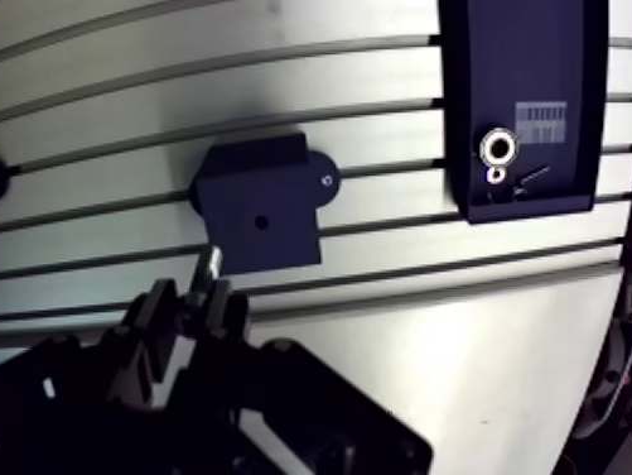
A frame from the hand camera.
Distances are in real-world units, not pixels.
Straight-line distance, the point at (539, 301) to the point at (583, 310): 0.064 m.
The distance from the camera to the point at (159, 96) is 0.340 m.
With the point at (100, 70) set to zero depth, the point at (583, 310) sits at 0.132 m.
The Euclidean distance from the point at (100, 70) to the point at (115, 313) measures 0.229 m.
